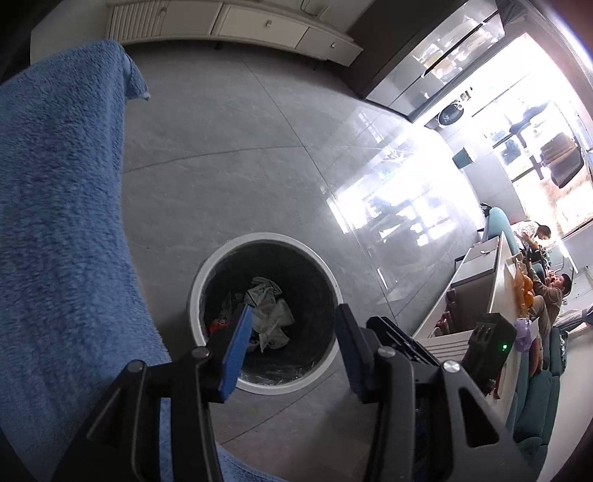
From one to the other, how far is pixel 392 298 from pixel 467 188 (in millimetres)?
2785

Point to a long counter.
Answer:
(504, 296)

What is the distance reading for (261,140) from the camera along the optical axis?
79.1 centimetres

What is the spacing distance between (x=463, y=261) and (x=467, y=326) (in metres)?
0.40

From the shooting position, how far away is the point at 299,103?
102.9 cm

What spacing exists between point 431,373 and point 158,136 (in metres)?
0.83

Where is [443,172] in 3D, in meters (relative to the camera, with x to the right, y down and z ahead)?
(1.565, -0.813, 1.906)

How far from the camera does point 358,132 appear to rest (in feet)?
3.97

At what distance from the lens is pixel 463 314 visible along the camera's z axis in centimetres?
79.9

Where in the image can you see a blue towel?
[62,223]

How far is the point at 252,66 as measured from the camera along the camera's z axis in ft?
3.26

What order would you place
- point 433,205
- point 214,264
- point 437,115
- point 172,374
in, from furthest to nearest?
point 437,115 → point 433,205 → point 214,264 → point 172,374

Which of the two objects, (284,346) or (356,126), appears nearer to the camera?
(284,346)

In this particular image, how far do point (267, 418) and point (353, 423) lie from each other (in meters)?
0.30

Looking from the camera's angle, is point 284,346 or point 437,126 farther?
point 437,126

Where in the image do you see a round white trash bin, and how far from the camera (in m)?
[319, 259], 0.375 m

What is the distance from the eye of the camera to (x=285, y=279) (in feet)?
1.40

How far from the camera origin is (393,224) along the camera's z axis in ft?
3.34

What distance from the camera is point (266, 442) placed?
43.1 cm

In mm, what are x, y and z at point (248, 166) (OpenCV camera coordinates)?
(-151, -279, 714)
